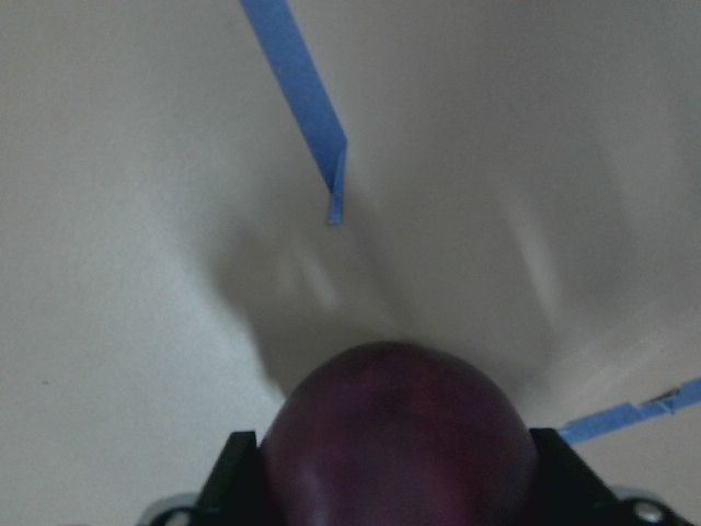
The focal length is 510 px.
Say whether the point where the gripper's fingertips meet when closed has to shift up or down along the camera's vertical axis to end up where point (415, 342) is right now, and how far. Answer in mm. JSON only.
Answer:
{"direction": "up", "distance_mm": 34}

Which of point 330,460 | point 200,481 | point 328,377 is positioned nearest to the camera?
point 330,460

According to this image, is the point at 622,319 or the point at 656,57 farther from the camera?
the point at 622,319

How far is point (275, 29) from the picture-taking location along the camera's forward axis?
0.120 m

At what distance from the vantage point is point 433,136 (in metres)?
0.129

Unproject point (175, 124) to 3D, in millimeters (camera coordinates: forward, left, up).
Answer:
(129, 45, 35)

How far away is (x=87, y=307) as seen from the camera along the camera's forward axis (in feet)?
0.495

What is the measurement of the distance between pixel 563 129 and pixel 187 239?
0.103 meters

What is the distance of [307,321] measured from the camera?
15.2cm

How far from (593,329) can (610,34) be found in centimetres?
8.1

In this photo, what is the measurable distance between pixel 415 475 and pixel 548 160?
0.084m

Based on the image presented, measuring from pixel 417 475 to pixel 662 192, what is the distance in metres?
0.097

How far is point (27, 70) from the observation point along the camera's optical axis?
0.408ft

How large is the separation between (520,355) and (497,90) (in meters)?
0.078

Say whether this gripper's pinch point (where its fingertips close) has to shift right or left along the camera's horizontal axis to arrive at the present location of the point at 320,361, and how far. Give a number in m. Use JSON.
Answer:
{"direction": "left", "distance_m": 0.022}

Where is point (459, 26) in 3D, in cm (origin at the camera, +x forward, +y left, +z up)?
(11.9, -2.5, 5.5)

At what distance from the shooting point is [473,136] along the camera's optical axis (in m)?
0.129

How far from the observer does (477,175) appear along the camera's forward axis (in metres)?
0.134

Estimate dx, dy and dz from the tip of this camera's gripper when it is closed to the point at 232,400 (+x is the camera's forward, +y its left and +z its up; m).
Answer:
(0.004, 0.050, 0.013)

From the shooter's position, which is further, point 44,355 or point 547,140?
point 44,355

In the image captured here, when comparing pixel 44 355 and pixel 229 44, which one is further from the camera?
pixel 44 355

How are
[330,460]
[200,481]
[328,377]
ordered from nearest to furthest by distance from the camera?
[330,460], [328,377], [200,481]

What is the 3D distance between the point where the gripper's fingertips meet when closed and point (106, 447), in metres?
0.096

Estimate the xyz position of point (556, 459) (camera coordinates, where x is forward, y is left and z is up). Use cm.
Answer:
(12.8, -5.1, -5.0)

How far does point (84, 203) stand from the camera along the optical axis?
13.8 centimetres

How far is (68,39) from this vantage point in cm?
12.1

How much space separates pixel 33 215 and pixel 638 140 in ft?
0.530
